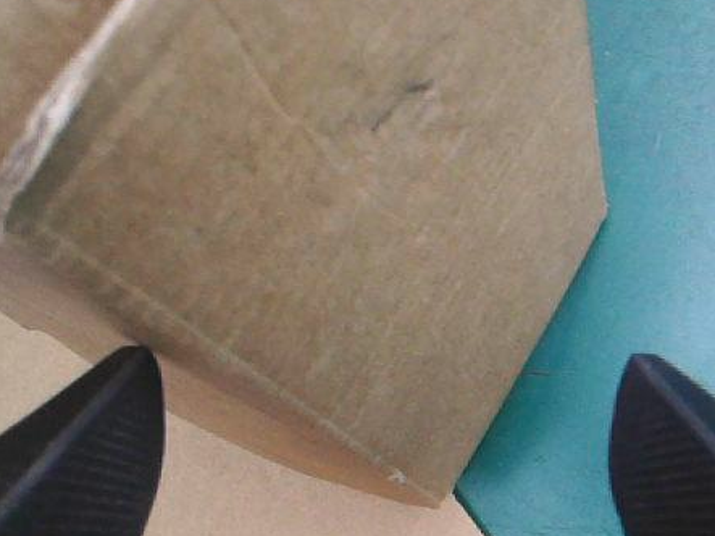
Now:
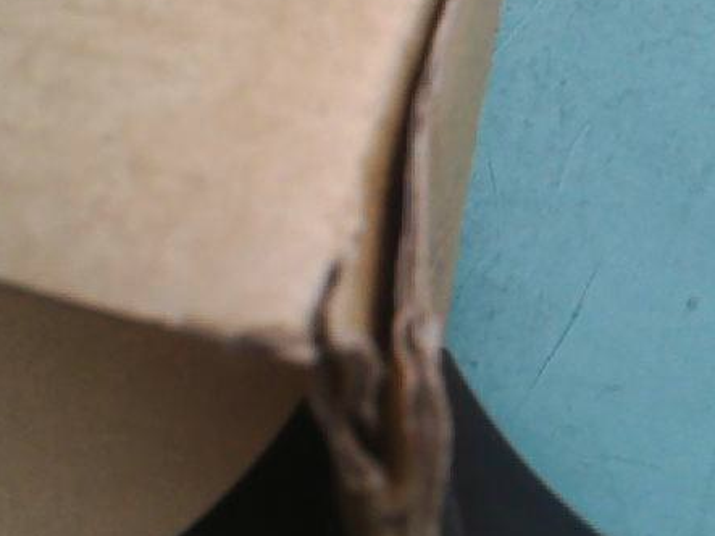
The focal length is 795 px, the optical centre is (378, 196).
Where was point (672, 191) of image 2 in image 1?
out of view
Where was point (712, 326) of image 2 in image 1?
out of view
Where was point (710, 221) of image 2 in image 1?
out of view
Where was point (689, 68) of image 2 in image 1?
out of view
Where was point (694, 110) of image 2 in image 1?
out of view
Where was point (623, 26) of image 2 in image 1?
out of view
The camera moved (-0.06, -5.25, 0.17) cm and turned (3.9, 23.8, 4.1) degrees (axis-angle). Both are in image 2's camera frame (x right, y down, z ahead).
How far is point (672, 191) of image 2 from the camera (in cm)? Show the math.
Same point in image 1: out of view, so can't triangulate
Depth by eye ~ 26.8 cm
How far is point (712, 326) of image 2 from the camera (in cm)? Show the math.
Same point in image 1: out of view, so can't triangulate
Depth by eye ~ 25.6 cm
